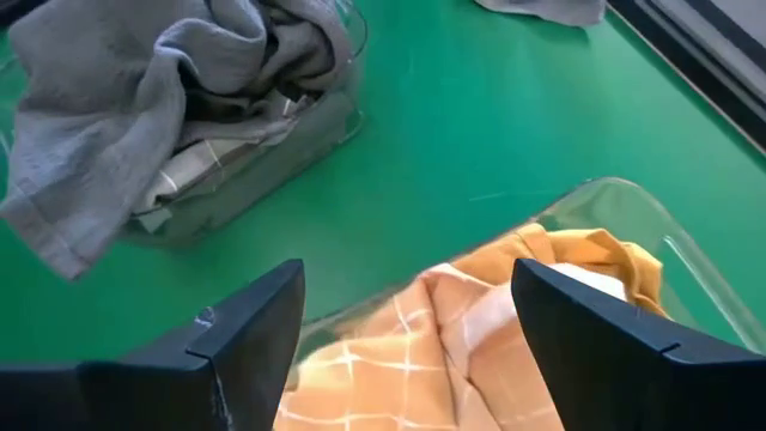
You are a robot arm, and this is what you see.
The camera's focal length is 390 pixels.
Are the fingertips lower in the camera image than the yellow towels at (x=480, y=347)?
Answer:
no
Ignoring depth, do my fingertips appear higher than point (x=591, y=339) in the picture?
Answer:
yes
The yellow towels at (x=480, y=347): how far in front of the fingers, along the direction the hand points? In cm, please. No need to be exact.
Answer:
7
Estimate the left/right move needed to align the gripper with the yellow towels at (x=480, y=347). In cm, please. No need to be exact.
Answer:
right: 4
